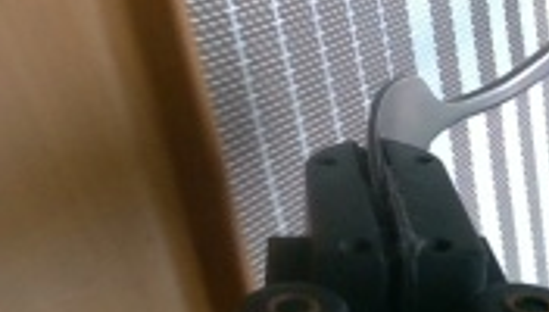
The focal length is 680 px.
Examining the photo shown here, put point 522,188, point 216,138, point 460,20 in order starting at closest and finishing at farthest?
1. point 216,138
2. point 460,20
3. point 522,188

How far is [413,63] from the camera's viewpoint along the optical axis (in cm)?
18.2

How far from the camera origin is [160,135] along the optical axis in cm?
12.1

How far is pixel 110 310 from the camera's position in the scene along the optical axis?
117 millimetres

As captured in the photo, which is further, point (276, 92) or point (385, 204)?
point (276, 92)

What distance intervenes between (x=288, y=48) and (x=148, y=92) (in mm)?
39

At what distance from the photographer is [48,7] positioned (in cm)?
10.6

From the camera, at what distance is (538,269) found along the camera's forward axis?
25.4cm

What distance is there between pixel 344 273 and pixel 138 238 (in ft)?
0.16

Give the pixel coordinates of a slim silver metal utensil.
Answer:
(497, 82)

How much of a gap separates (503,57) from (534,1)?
30mm

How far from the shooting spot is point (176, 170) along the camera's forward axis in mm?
124

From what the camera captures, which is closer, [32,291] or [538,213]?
[32,291]

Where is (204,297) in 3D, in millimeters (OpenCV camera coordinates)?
(-13, 27, 131)

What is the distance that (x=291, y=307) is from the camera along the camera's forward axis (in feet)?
0.24

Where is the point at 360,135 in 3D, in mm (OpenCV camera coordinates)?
(22, -5, 168)

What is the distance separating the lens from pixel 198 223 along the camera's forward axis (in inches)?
4.98
